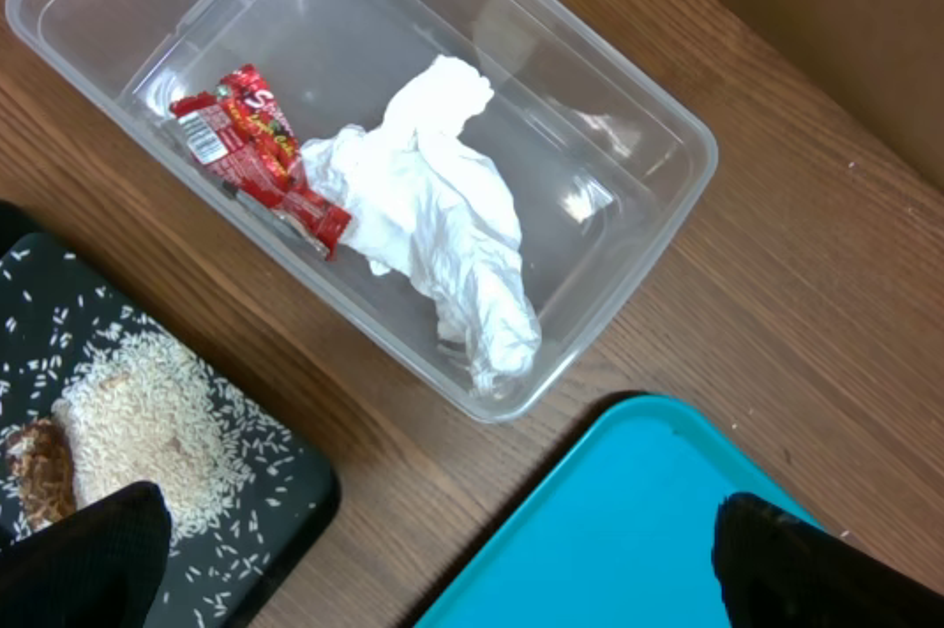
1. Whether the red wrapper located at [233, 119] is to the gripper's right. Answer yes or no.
no
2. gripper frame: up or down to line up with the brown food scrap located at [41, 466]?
down
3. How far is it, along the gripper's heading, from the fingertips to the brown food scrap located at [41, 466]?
approx. 18.0 centimetres
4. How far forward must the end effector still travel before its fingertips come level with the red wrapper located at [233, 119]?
approx. 29.6 centimetres
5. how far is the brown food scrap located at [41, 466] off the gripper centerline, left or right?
left: 23.0 centimetres
